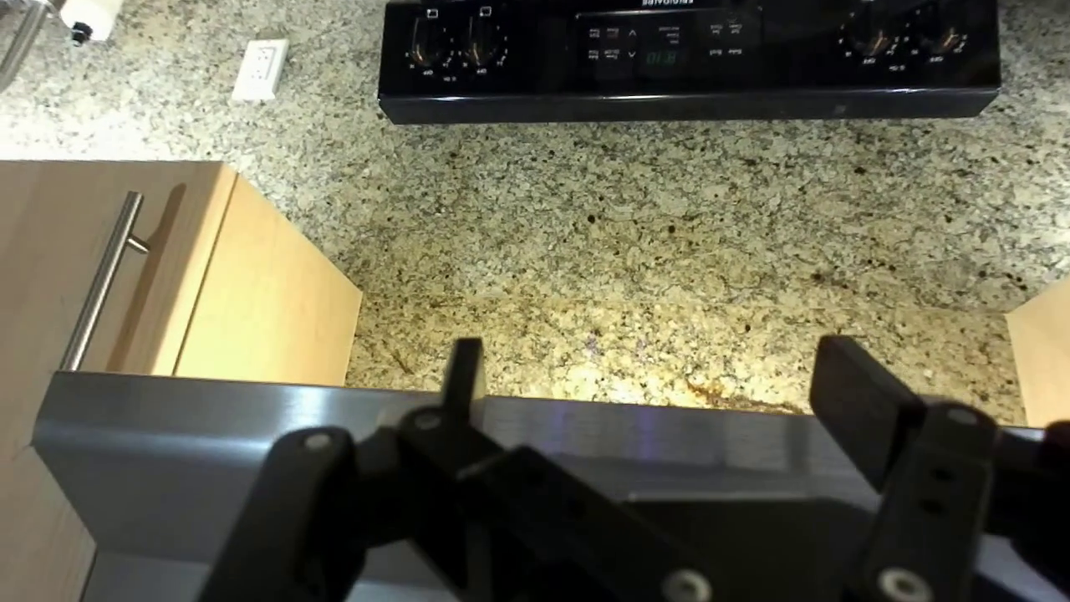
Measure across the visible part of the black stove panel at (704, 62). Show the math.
Actual size: about 75.6 cm
Edges: (381, 62), (1000, 62)
Size in pixels = 1000 - 381 = 619 px
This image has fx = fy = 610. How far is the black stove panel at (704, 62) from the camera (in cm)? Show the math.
Distance from the camera = focal length * actual size / size in pixels = 610 * 75.6 / 619 = 74.5 cm
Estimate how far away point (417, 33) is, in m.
0.820
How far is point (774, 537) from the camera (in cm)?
8.9
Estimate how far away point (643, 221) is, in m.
0.794
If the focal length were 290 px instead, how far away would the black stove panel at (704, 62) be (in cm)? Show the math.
Distance from the camera = focal length * actual size / size in pixels = 290 * 75.6 / 619 = 35.4 cm
